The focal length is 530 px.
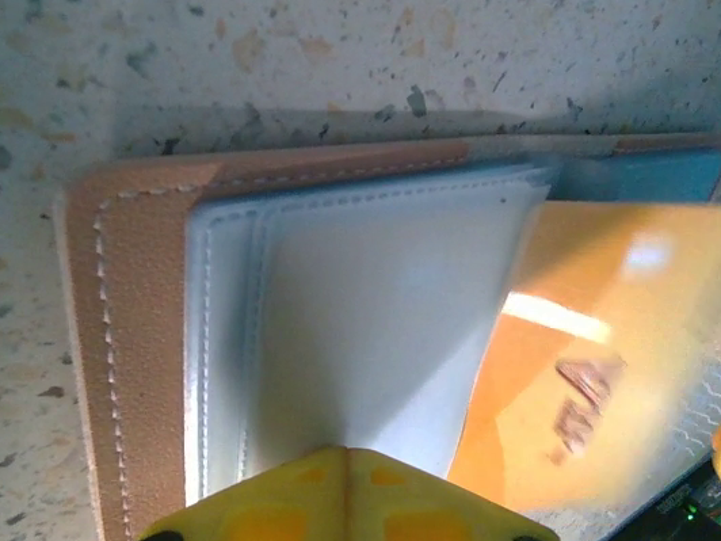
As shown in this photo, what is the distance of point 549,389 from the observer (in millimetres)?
114

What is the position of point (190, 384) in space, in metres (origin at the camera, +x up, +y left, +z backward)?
(-0.015, 0.023, -0.070)

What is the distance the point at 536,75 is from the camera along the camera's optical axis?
9.1 cm

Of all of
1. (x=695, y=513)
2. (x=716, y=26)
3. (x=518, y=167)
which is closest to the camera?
(x=518, y=167)

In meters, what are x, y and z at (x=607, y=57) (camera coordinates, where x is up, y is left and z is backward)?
(0.040, -0.046, -0.101)

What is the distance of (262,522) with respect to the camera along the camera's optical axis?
68 millimetres

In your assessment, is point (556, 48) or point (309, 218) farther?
point (556, 48)

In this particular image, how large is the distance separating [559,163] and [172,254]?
0.07 m

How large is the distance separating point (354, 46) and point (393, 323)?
0.04m

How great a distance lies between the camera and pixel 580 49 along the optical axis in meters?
0.10

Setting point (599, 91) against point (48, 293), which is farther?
point (599, 91)

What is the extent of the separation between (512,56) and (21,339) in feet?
0.27

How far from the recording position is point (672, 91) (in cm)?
12.1

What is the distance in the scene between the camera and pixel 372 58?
71 millimetres

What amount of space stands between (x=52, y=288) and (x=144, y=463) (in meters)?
0.03

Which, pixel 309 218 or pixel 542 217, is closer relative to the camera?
pixel 309 218

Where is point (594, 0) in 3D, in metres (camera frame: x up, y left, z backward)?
(0.046, -0.040, -0.092)

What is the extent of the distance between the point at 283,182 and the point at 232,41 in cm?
1.7

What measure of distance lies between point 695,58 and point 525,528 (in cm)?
11.1

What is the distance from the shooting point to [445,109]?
83 millimetres

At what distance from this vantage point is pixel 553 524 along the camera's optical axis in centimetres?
24.4

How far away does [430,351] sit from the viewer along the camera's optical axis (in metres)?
0.09

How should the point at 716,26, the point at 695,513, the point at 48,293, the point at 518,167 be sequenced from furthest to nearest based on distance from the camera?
1. the point at 695,513
2. the point at 716,26
3. the point at 518,167
4. the point at 48,293
